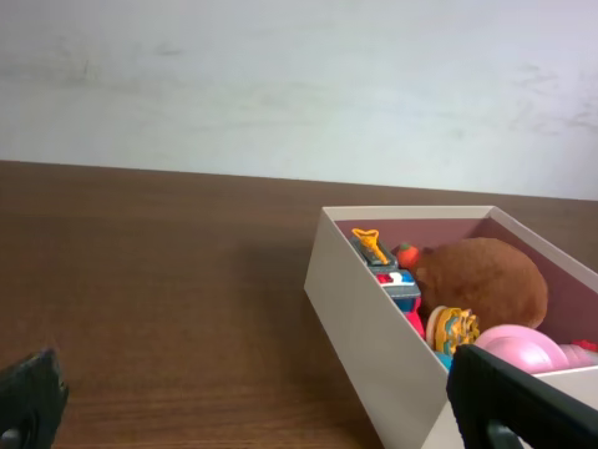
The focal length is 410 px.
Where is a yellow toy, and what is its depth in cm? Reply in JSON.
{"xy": [451, 331], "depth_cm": 31.0}
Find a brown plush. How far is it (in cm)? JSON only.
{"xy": [476, 275], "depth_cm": 33.5}
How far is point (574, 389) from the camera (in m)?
0.228
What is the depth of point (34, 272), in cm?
37.4
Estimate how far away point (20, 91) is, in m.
0.535
